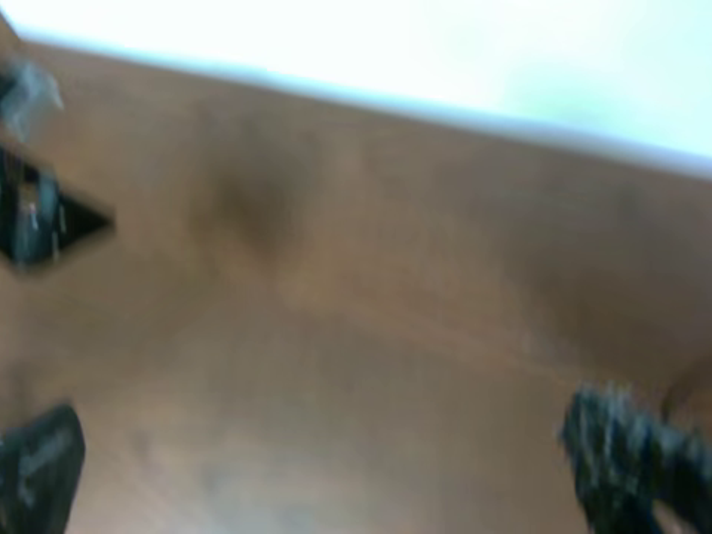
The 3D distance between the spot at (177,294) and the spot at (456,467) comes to 15.4 in.
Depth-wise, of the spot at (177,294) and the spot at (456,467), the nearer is the spot at (456,467).
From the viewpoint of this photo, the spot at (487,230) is 24.7 in away.
